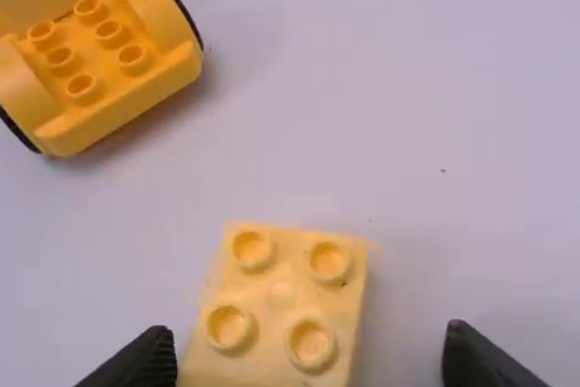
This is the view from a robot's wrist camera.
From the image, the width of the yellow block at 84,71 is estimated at 5.5 centimeters.
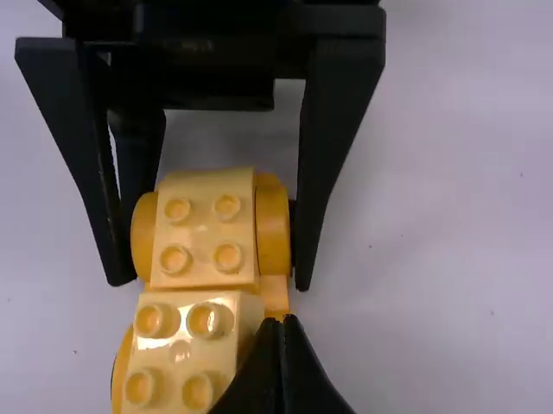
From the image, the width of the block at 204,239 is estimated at 3.1 centimeters.
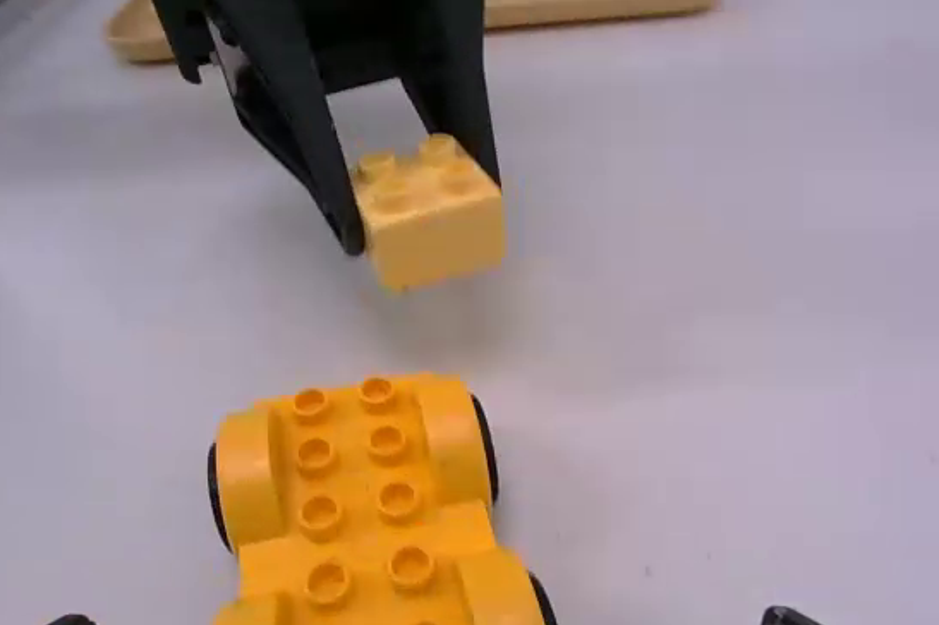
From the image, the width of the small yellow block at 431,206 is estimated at 3.2 centimeters.
